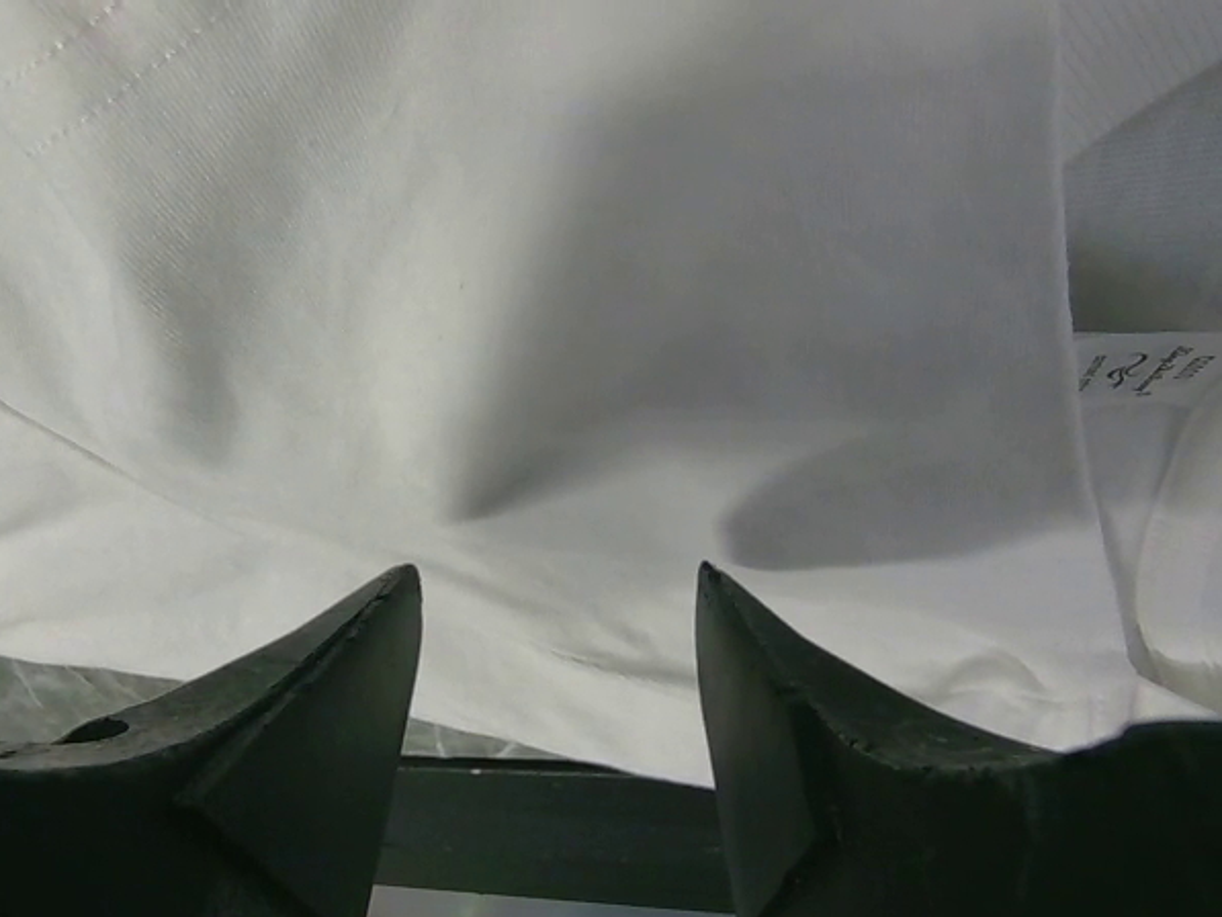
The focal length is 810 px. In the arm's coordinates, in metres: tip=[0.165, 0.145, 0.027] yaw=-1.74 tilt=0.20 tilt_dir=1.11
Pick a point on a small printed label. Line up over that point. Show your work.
Small printed label: pixel (1124, 367)
Going straight down, the gripper lands at: (567, 541)
Gap right in the image ≈ 0.080 m
Gap up in the image ≈ 0.051 m
Image right, in the arm's axes = (cos(yaw), sin(yaw)) = (cos(-1.74), sin(-1.74)) = (-0.168, -0.986)
Image up, in the arm's axes = (-sin(yaw), cos(yaw)) = (0.986, -0.168)
Move = gap right · image right + gap up · image up = 0.080 · (-0.168, -0.986) + 0.051 · (0.986, -0.168) = (0.037, -0.087) m
Goal = tip + move = (0.165, 0.145) + (0.037, -0.087) = (0.202, 0.058) m
Distance to move = √(0.037² + (-0.087)²) = 0.095 m
Lined up to begin with (within 0.02 m)? 0.095 ≥ 0.02, so no
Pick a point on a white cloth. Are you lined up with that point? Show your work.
White cloth: pixel (541, 301)
Going straight down, the gripper lands at: (567, 541)
Gap right in the image ≈ -0.003 m
Gap up in the image ≈ 0.053 m
Image right, in the arm's axes = (cos(yaw), sin(yaw)) = (cos(-1.74), sin(-1.74)) = (-0.168, -0.986)
Image up, in the arm's axes = (-sin(yaw), cos(yaw)) = (0.986, -0.168)
Move = gap right · image right + gap up · image up = -0.003 · (-0.168, -0.986) + 0.053 · (0.986, -0.168) = (0.053, -0.006) m
Goal = tip + move = (0.165, 0.145) + (0.053, -0.006) = (0.218, 0.139) m
Distance to move = √(0.053² + (-0.006)²) = 0.053 m
Lined up (within 0.02 m)? 0.053 ≥ 0.02, so no
